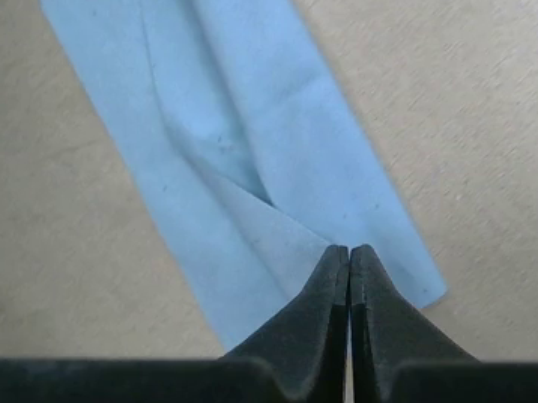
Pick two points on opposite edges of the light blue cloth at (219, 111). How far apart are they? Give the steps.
Actual size ≈ 6.2 cm
Edges: (126, 162), (320, 57)
Size in pixels = √((320 − 126)² + (162 − 57)²) = 221 px
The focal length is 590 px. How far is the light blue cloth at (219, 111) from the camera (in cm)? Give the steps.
Depth = focal length × actual size / size in pixels = 590 × 6.2 / 221 = 16.6 cm
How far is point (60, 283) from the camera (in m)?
0.17
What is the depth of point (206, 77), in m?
0.16
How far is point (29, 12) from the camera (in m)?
0.16
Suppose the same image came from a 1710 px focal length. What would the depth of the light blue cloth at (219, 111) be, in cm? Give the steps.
Depth = focal length × actual size / size in pixels = 1710 × 6.2 / 221 = 48.0 cm
